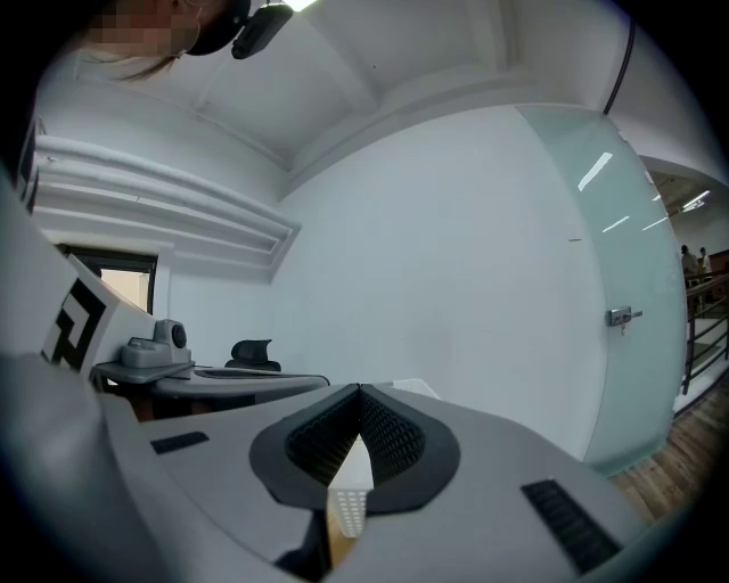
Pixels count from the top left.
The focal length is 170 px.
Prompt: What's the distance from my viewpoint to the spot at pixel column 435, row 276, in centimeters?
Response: Depth: 87.8 centimeters.

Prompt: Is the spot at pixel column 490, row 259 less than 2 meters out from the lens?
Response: yes

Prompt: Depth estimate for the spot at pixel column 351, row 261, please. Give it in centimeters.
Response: I'd say 113.2 centimeters.

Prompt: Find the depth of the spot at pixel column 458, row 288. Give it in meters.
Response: It's 0.821 meters away.

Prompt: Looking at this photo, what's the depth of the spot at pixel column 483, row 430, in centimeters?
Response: Around 5.2 centimeters.

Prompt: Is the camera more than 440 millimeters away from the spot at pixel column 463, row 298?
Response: yes

